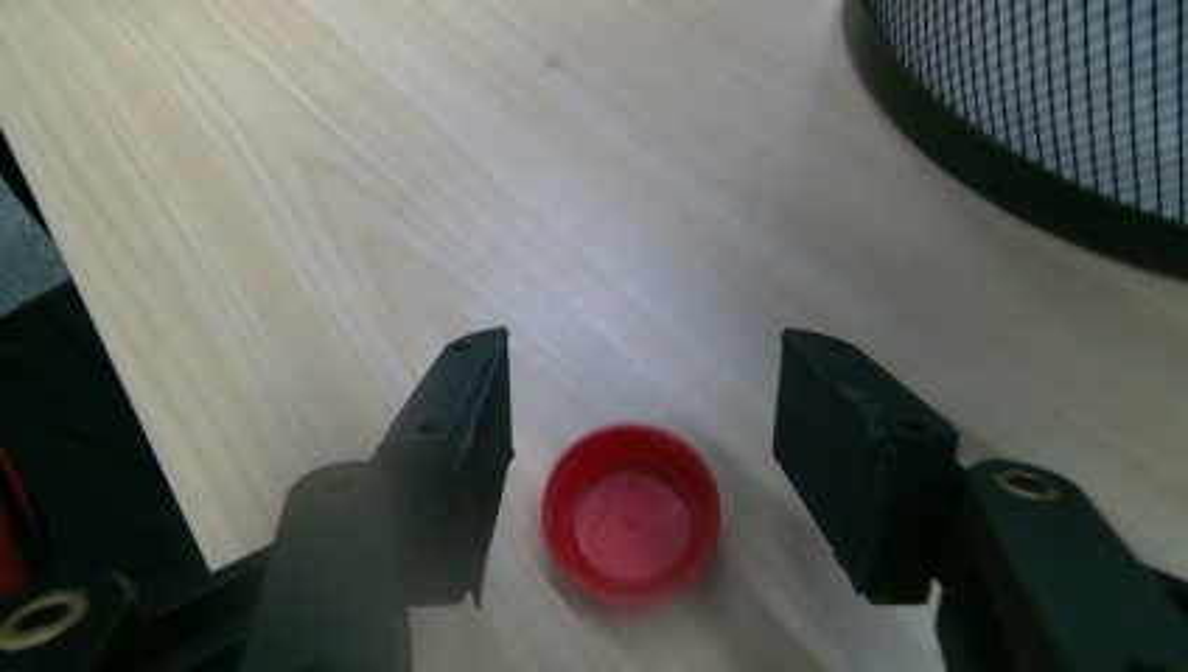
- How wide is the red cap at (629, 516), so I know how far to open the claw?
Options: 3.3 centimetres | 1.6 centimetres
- 3.3 centimetres
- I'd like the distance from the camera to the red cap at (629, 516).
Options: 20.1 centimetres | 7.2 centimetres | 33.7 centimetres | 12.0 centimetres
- 12.0 centimetres
